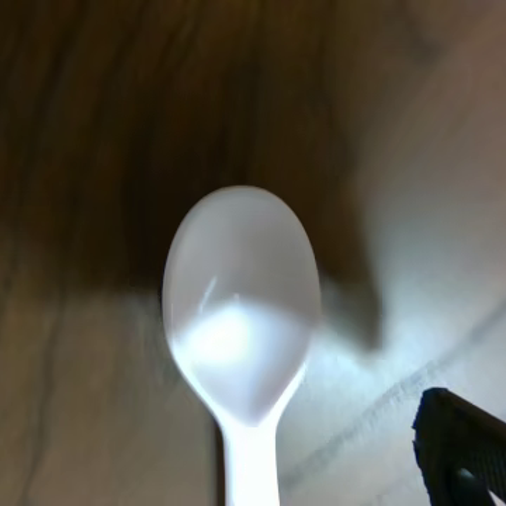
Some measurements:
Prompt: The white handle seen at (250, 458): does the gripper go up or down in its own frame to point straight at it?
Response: down

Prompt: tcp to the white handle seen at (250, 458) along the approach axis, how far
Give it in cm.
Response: 0.8

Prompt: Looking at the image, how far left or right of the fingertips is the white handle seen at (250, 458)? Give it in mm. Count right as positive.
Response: 13

